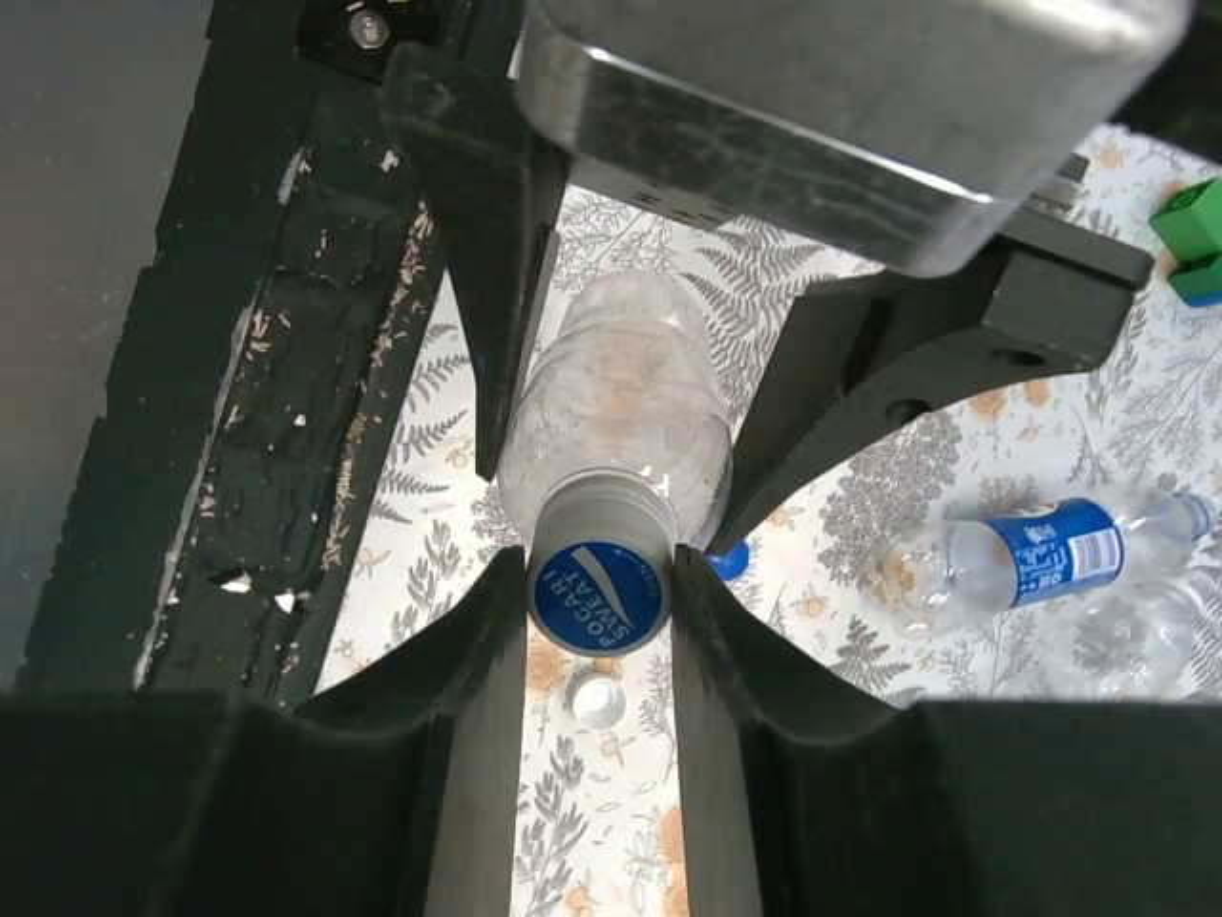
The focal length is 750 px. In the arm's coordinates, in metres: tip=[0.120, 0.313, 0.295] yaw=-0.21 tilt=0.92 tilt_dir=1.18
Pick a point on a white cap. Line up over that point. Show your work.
White cap: pixel (604, 530)
Spot straight below the gripper: (604, 563)
Error right in the image ~ -0.001 m
Error up in the image ~ 0.007 m
Image right, in the arm's axes = (cos(yaw), sin(yaw)) = (cos(-0.21), sin(-0.21)) = (0.978, -0.208)
Image up, in the arm's axes = (-sin(yaw), cos(yaw)) = (0.208, 0.978)
Move = error right * image right + error up * image up = -0.001 * (0.978, -0.208) + 0.007 * (0.208, 0.978) = (0.000, 0.007) m
Goal = tip + move = (0.120, 0.313) + (0.000, 0.007) = (0.120, 0.320) m
Length of the move = sqrt(0.000**2 + 0.007**2) = 0.007 m
Lined up already (within 0.02 m)? 0.007 < 0.02, so yes
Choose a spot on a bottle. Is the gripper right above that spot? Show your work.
Bottle: pixel (948, 574)
Spot straight below the gripper: (604, 563)
Error right in the image ~ 0.277 m
Error up in the image ~ -0.039 m
Image right, in the arm's axes = (cos(yaw), sin(yaw)) = (cos(-0.21), sin(-0.21)) = (0.978, -0.208)
Image up, in the arm's axes = (-sin(yaw), cos(yaw)) = (0.208, 0.978)
Move = error right * image right + error up * image up = 0.277 * (0.978, -0.208) + (-0.039) * (0.208, 0.978) = (0.263, -0.096) m
Goal = tip + move = (0.120, 0.313) + (0.263, -0.096) = (0.383, 0.217) m
Length of the move = sqrt(0.263**2 + (-0.096)**2) = 0.280 m
Lined up (within 0.02 m)? 0.280 >= 0.02, so no
